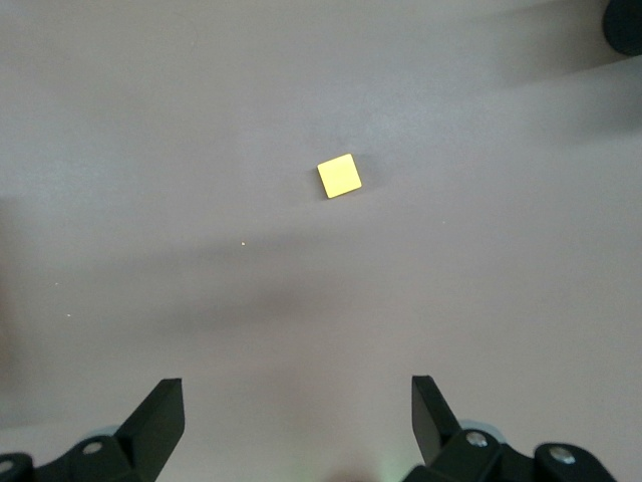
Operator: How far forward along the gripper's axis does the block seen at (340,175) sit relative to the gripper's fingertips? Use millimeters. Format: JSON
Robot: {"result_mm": 383}
